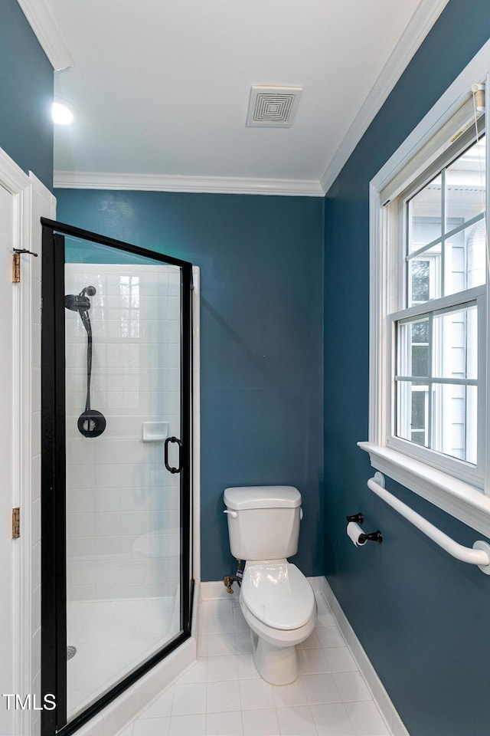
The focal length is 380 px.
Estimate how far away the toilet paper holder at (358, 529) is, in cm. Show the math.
Edge pixels: (346, 532), (381, 532)
Actual span ≈ 13.8 cm
Apparent span = 381 − 346 = 35 px
Distance = focal length × actual span / apparent span = 380 × 13.8 / 35 = 149.8 cm
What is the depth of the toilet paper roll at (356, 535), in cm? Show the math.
Edge pixels: (348, 522), (364, 545)
Actual span ≈ 11.3 cm
Apparent span = √((364 − 348)² + (545 − 522)²) = 28 px
Distance = focal length × actual span / apparent span = 380 × 11.3 / 28 = 153.4 cm
